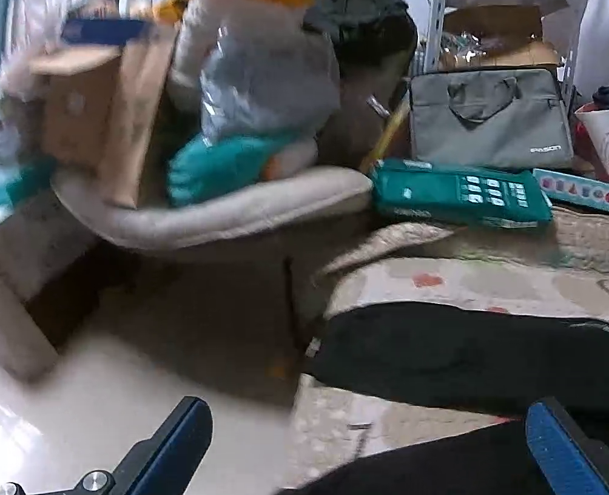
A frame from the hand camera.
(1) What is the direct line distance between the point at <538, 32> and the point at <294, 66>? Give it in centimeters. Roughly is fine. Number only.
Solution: 71
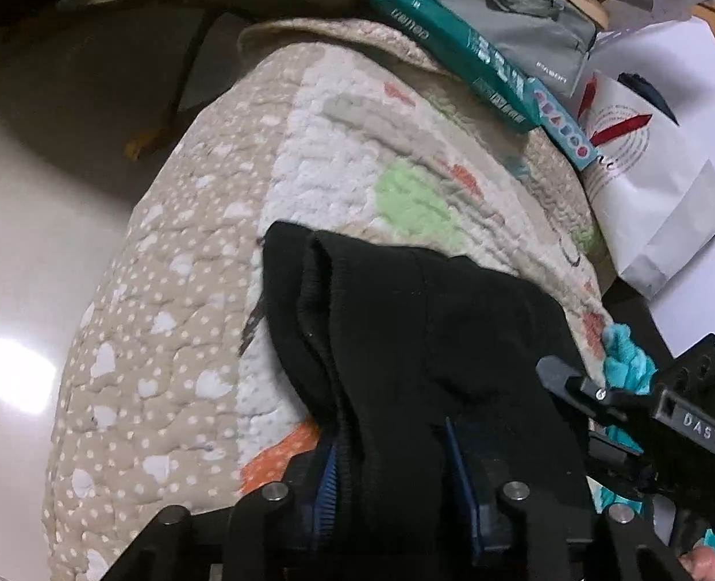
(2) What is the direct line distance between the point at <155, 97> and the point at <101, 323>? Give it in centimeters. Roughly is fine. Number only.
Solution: 62
